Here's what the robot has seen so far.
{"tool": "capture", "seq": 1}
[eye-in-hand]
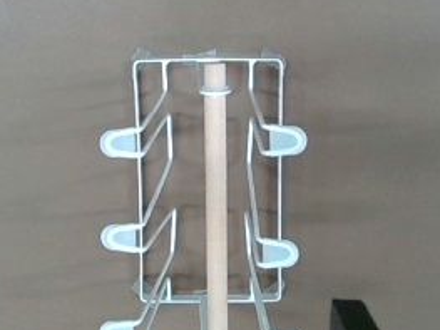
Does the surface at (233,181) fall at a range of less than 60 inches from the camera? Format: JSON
{"estimate": true}
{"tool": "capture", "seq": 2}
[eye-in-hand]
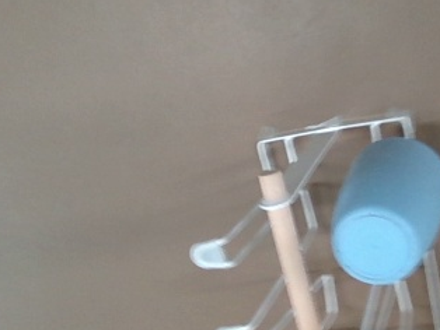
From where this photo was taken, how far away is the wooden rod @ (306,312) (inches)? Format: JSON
{"estimate_in": 12.8}
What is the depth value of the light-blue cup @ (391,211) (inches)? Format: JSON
{"estimate_in": 11.9}
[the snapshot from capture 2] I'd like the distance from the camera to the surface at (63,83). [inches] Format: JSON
{"estimate_in": 21.8}
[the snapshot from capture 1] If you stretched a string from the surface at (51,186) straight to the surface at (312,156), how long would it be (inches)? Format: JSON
{"estimate_in": 9.5}
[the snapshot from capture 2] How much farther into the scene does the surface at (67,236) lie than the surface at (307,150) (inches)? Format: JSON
{"estimate_in": 5.5}
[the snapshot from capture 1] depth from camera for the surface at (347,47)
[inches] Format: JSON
{"estimate_in": 22.6}
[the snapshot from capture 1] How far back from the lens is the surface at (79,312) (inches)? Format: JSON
{"estimate_in": 24.9}
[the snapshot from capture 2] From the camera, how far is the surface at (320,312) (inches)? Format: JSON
{"estimate_in": 20.8}
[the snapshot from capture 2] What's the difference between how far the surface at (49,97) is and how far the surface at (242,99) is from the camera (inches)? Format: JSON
{"estimate_in": 3.1}
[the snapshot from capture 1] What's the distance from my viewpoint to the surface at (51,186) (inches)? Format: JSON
{"estimate_in": 23.6}
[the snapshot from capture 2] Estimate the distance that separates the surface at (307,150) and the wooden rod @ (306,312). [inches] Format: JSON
{"estimate_in": 7.2}
